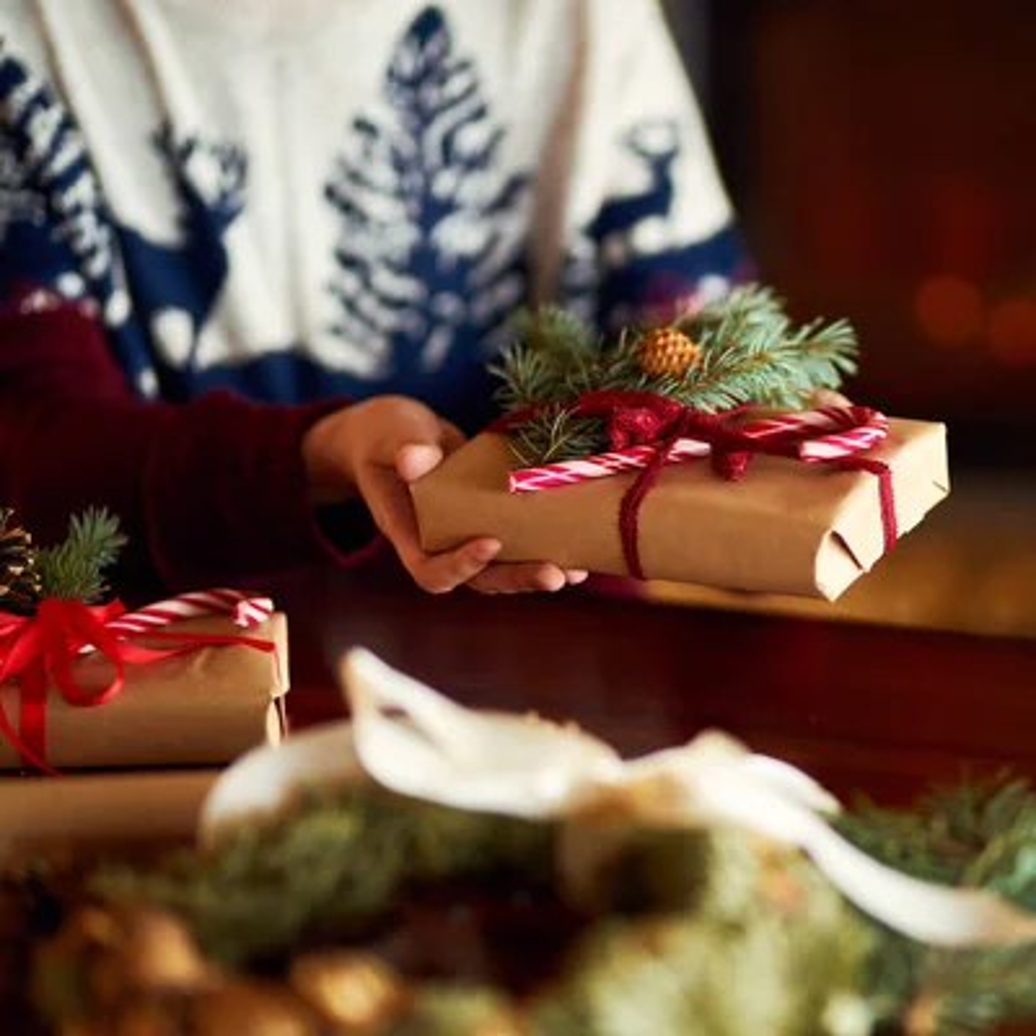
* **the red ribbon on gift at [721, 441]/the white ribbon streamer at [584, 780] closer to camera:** the white ribbon streamer
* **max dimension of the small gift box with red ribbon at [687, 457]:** 8.5 in
